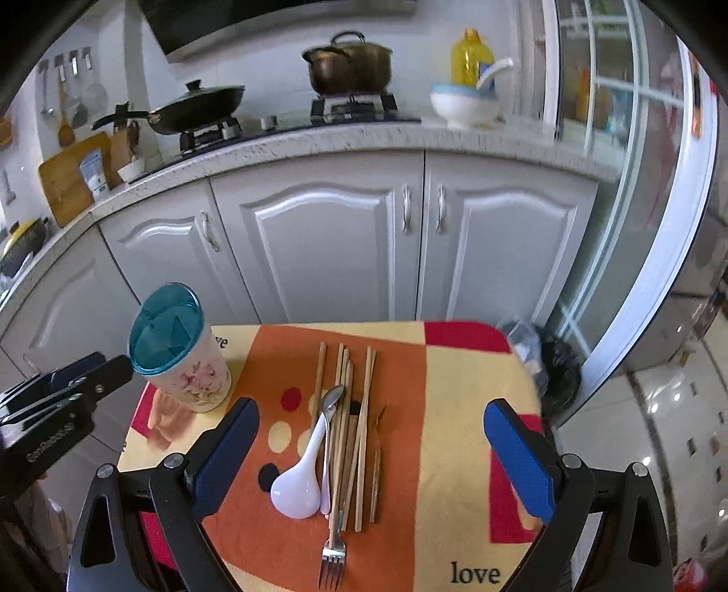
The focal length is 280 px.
The vector from the surface at <293, 297> to the surface at <312, 337> has a length of 33.4 centimetres.
The surface at <589, 333> sits 68.8 centimetres from the camera.
Depth comparison of the surface at <312, 337> and the surface at <537, 416>: the farther is the surface at <312, 337>.
Of the surface at <299, 145> and the surface at <544, 234>, the camera is farther from the surface at <544, 234>.
The Euclidean distance from the surface at <589, 333> to the surface at <537, 416> measures 63.1 centimetres.
The range from the camera to the surface at <293, 297> is 72.2 centimetres.
